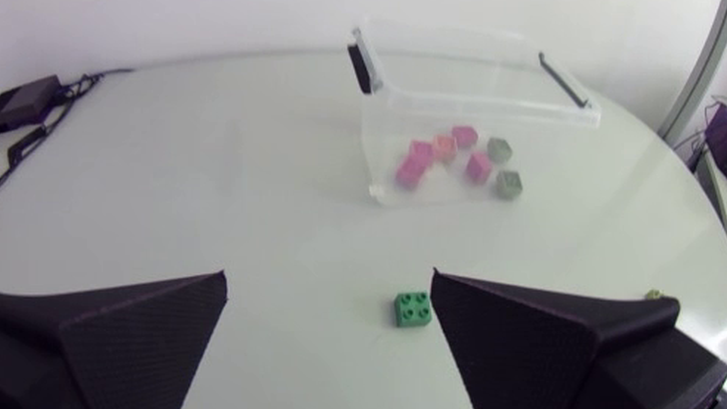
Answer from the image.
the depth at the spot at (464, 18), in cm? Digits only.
62.8

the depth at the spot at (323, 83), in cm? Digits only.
57.5

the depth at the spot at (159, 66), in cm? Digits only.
58.0

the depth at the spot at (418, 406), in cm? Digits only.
27.6

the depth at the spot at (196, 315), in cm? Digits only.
8.1

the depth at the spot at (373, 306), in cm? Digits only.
33.7

